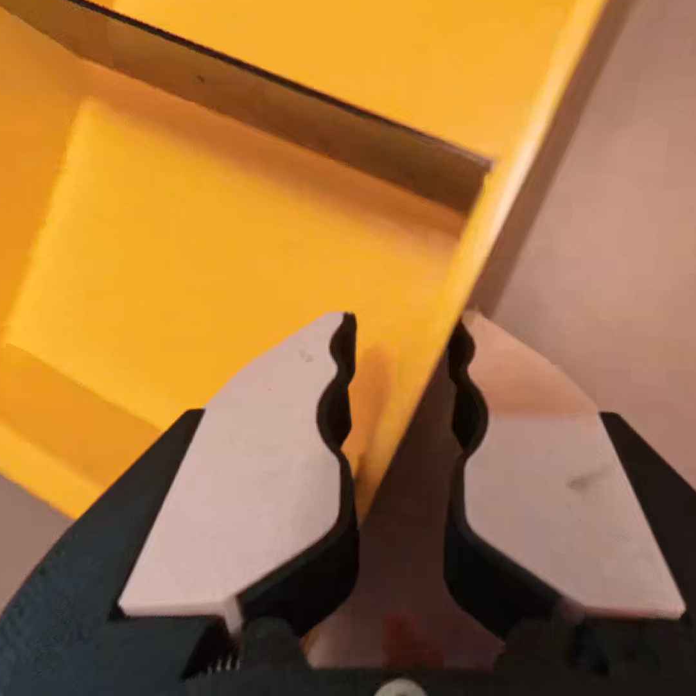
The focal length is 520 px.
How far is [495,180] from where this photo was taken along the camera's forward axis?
10.7 centimetres

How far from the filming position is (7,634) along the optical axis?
6.4cm

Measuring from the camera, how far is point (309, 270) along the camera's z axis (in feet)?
0.67

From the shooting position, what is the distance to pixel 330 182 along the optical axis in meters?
0.20

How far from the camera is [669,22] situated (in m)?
0.16

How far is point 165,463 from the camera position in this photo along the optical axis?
86mm

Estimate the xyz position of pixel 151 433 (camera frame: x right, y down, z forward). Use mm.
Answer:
(-77, 35, 220)

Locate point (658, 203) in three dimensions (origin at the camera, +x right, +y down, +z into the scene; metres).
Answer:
(0.106, -0.049, 0.165)

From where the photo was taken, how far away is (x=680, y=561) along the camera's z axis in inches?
2.49

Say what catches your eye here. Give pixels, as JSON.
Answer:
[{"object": "dark divider", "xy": [218, 82]}]

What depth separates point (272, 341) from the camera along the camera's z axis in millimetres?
210
